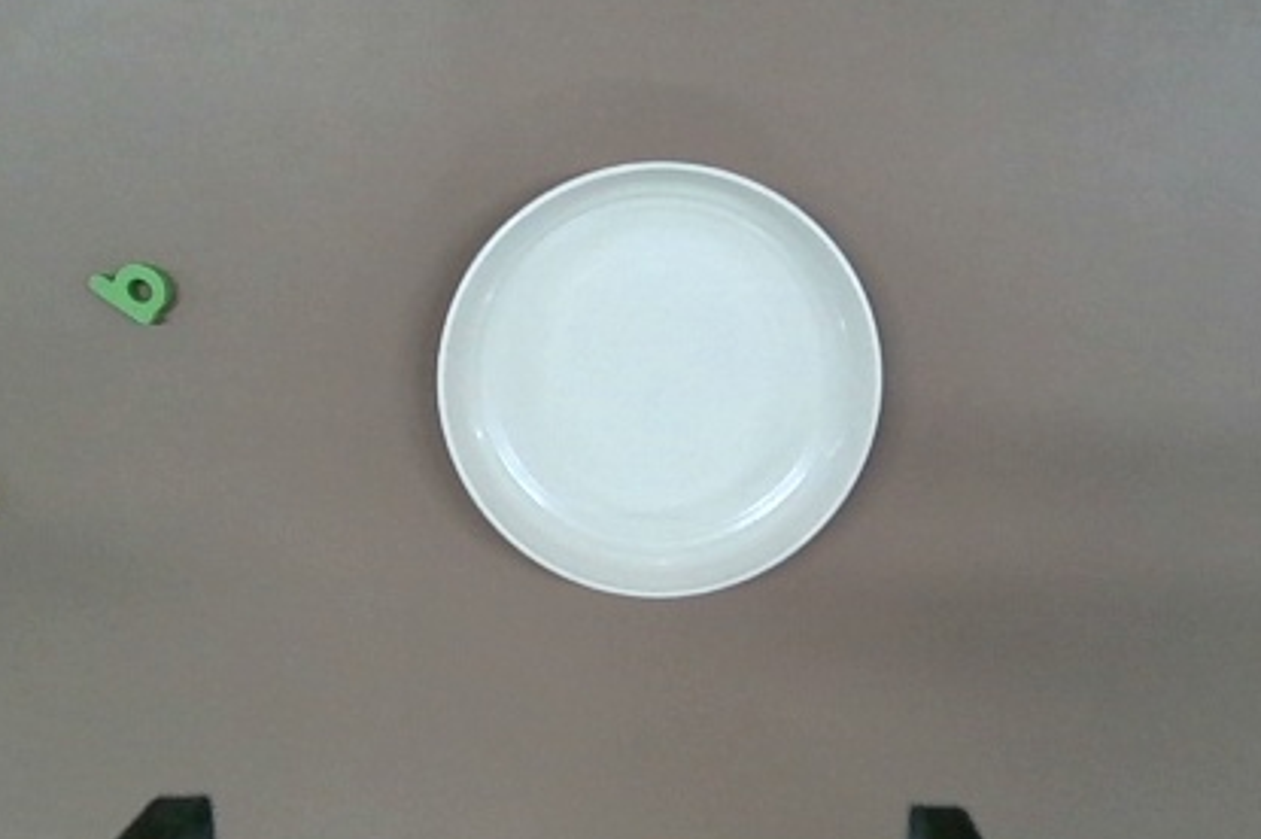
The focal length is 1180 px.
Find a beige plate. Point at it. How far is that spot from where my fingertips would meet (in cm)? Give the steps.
Where the fingertips would meet: pixel (571, 831), depth ≈ 16.4 cm
Beige plate: pixel (660, 381), depth ≈ 54.4 cm
Forward = object depth - fingertip depth = 54.4 - 16.4 = 38.0 cm
Right of the fingertips ≈ 1.6 cm
Down from the fingertips ≈ -7.0 cm
Straight-line distance = √(forward² + right² + down²) = √(38.0² + 1.6² + (-7.0)²) = 38.7 cm
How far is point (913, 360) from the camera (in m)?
0.548
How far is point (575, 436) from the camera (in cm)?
54.8
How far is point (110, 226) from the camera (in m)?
0.532
